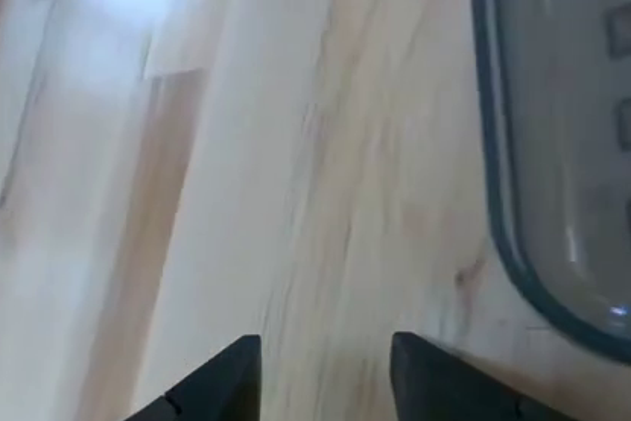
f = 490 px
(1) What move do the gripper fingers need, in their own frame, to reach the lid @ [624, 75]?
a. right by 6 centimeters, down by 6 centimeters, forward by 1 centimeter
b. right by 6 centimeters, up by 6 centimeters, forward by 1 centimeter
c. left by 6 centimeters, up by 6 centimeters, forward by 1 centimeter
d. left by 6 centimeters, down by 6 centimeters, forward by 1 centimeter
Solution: b.
